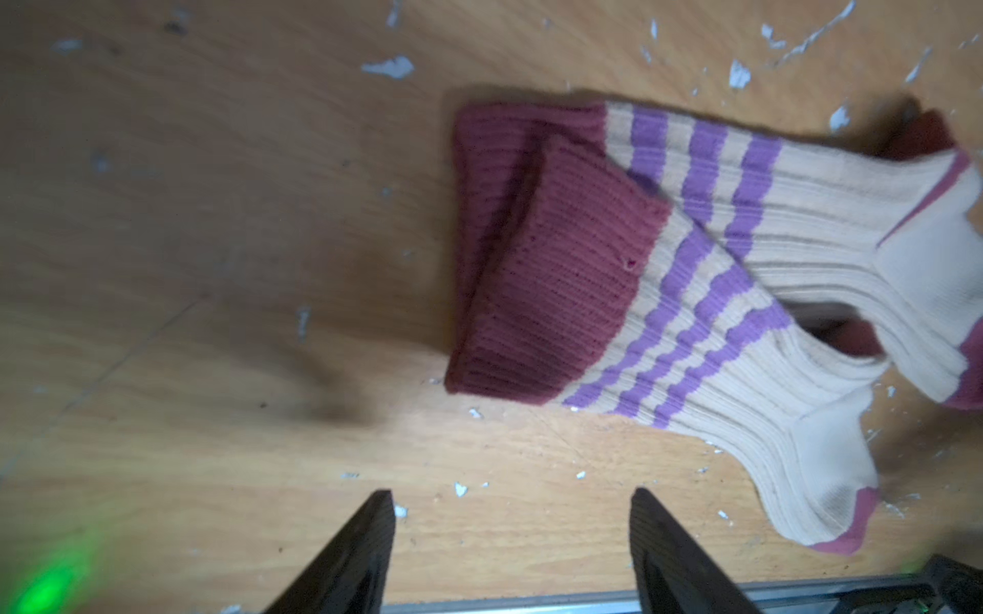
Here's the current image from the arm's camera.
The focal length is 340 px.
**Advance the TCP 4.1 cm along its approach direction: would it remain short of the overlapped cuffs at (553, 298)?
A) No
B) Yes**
A

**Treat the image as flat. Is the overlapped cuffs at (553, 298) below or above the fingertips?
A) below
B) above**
B

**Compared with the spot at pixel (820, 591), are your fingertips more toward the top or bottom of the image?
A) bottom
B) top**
B

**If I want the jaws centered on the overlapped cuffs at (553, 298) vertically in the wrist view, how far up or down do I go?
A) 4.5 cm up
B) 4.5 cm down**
A

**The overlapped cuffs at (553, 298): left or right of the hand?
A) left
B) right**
B

